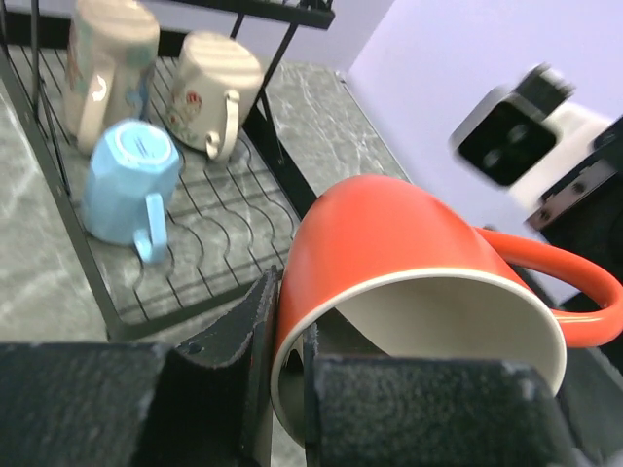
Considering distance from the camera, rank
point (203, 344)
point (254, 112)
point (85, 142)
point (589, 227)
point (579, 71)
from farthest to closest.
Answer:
point (579, 71) > point (254, 112) > point (85, 142) > point (589, 227) > point (203, 344)

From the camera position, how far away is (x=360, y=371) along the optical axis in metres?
0.032

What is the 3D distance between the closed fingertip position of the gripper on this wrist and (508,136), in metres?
0.150

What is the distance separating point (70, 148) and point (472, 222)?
702 millimetres

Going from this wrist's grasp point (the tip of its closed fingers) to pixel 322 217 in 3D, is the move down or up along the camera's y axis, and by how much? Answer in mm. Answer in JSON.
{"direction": "up", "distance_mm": 24}

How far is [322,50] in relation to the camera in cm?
84.7

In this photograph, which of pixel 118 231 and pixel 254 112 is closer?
pixel 118 231

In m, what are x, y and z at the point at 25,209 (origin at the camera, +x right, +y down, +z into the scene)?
(-0.293, -0.027, 0.388)

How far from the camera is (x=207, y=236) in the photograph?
0.480 m

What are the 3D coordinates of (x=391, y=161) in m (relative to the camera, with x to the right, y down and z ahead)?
(0.173, -0.157, 0.806)

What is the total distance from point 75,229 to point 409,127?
702 mm

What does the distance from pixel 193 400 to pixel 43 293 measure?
0.399m

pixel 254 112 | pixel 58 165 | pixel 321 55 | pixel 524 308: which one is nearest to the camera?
pixel 524 308

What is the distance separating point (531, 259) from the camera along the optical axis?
5.25 inches

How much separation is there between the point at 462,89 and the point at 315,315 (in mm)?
777

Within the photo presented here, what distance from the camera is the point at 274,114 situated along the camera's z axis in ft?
2.254

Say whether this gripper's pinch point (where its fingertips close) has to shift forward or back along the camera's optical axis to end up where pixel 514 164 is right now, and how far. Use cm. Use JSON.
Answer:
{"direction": "forward", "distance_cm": 6.6}

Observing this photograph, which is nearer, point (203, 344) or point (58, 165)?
point (203, 344)

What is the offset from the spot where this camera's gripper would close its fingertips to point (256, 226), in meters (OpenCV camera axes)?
(-0.068, -0.031, 0.376)

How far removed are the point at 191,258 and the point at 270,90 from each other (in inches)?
16.19

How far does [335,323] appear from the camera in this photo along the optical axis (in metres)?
0.093

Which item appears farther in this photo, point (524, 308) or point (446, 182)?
point (446, 182)

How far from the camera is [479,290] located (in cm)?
13.3

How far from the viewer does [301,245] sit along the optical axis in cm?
13.0

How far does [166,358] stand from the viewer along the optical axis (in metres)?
0.033

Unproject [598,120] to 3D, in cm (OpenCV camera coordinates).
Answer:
(14.4, -5.8, 18.8)

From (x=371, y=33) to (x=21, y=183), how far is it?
0.766 metres
